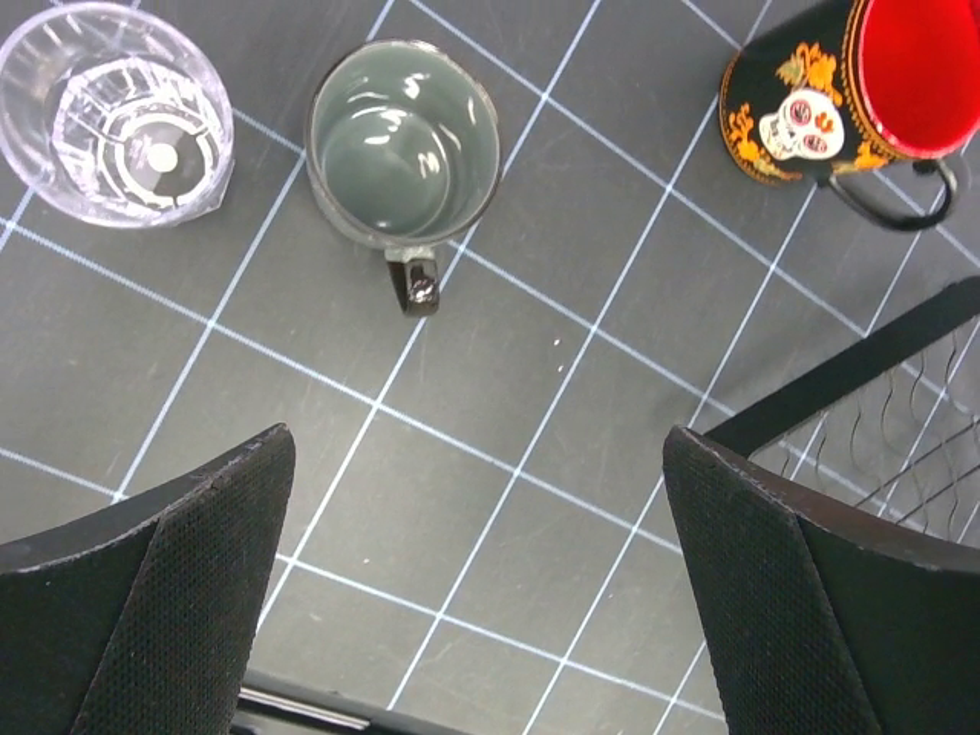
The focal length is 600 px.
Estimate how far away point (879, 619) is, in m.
0.070
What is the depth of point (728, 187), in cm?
41.8
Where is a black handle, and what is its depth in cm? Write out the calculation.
Pixel: (414, 276)
Edge pixels: (412, 258), (418, 318)
Size in the image = sqrt((418 - 412)^2 + (318 - 258)^2) = 60 px
Actual size: about 3.0 cm
Depth = focal length * actual size / size in the image = 600 * 3.0 / 60 = 30.0 cm
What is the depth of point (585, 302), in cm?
39.8
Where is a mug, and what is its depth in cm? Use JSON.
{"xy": [403, 130], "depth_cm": 34.9}
